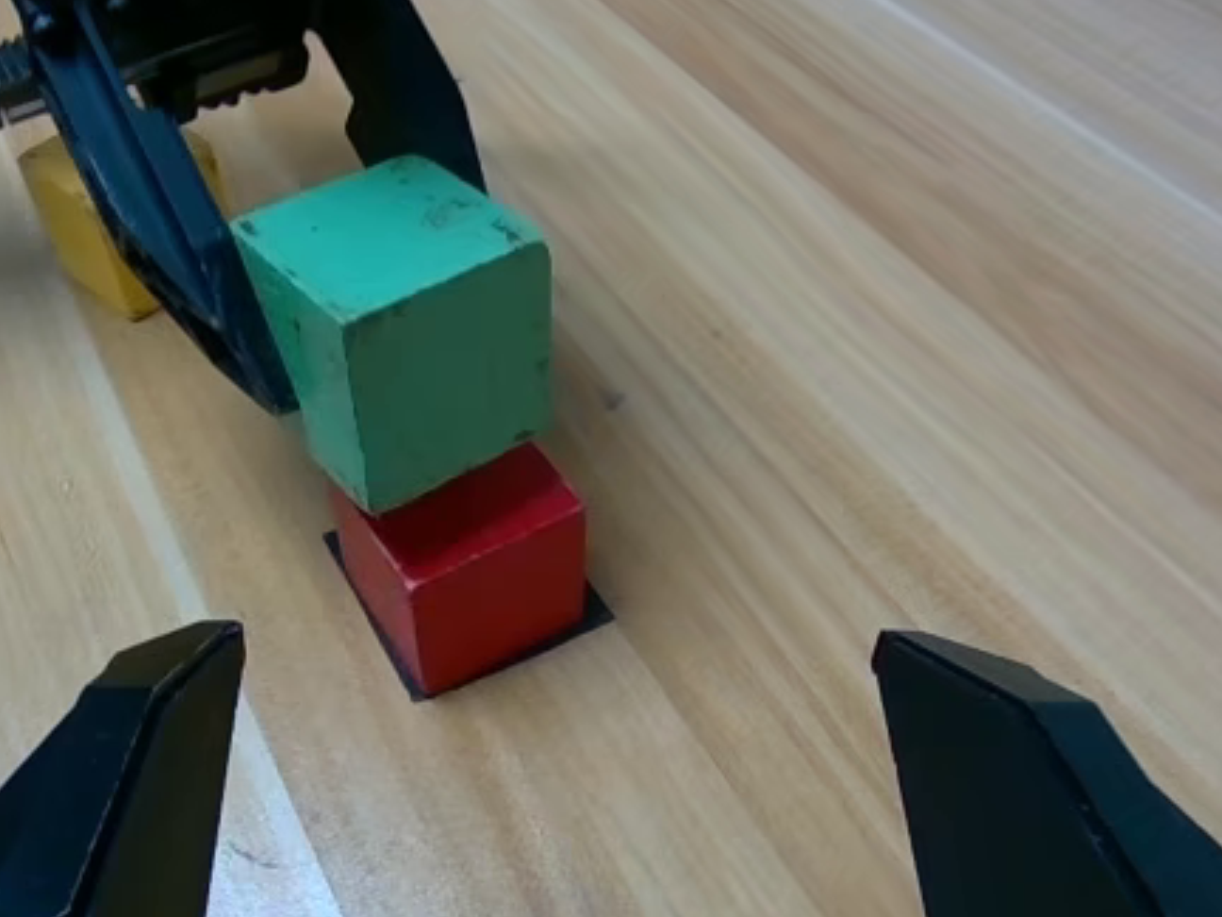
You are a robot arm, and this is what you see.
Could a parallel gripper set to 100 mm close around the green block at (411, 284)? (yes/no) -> yes
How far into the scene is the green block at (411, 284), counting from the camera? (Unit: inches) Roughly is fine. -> Looks like 7 in.
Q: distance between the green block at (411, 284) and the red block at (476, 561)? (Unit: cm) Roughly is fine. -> It's about 6 cm.
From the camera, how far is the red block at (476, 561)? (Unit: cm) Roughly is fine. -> Its depth is about 21 cm.
